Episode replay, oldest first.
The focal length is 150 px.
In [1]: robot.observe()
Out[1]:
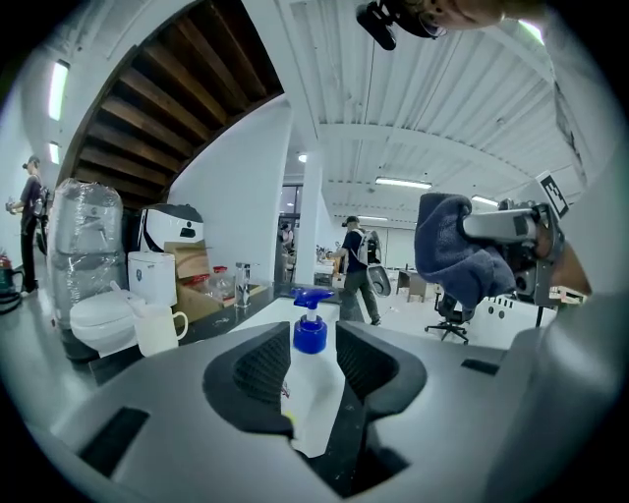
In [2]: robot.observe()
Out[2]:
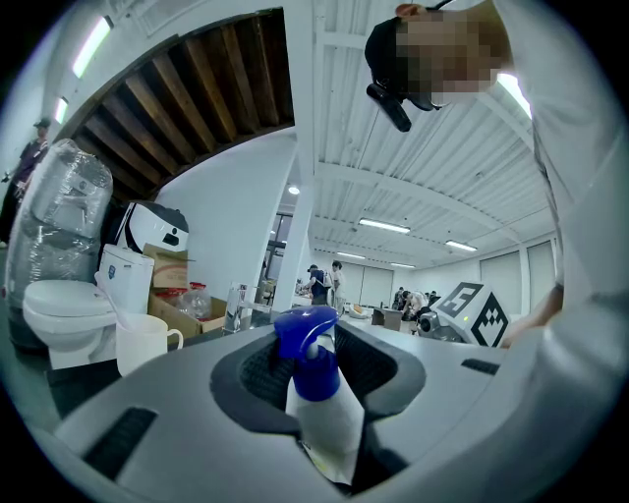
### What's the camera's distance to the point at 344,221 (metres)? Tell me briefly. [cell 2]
Somewhere near 3.9 metres.

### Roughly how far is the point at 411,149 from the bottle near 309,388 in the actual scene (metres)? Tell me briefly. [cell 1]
Estimated: 3.1 metres.

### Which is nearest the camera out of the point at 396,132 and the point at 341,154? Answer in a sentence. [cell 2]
The nearer one is the point at 396,132.

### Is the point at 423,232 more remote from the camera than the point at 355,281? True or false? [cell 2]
False.

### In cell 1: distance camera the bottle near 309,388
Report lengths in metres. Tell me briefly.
Roughly 0.2 metres.

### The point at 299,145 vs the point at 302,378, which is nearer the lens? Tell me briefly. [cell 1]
the point at 302,378

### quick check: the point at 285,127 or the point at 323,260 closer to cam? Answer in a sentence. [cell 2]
Pretty sure it's the point at 285,127.

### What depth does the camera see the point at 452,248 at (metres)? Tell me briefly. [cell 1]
0.1 metres.

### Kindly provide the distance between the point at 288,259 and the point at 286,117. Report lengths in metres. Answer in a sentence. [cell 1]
I get 2.0 metres.

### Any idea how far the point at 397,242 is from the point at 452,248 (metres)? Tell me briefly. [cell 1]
Roughly 5.0 metres.

